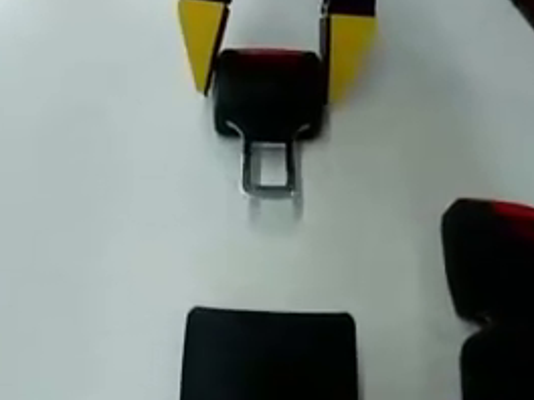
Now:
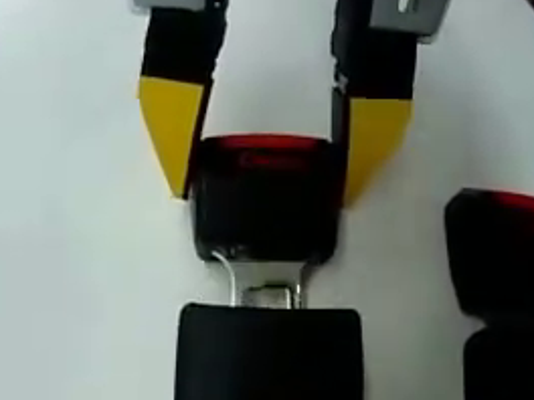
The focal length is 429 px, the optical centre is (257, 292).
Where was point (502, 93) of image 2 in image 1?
[498, 105]
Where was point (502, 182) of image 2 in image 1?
[497, 192]
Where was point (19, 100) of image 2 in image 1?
[26, 105]
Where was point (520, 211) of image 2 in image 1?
[514, 218]
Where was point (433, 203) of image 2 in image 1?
[430, 211]
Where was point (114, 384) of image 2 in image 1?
[119, 384]
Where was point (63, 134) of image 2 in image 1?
[70, 139]
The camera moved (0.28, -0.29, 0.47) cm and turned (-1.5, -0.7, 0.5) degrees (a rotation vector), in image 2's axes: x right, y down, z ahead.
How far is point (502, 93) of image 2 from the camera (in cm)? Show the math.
In image 1: (498, 105)
Lens distortion: too large to triangulate
Depth by eye ~ 19.5 cm
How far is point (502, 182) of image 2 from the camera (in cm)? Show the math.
In image 1: (497, 192)
Lens distortion: too large to triangulate
Depth by eye ~ 17.1 cm
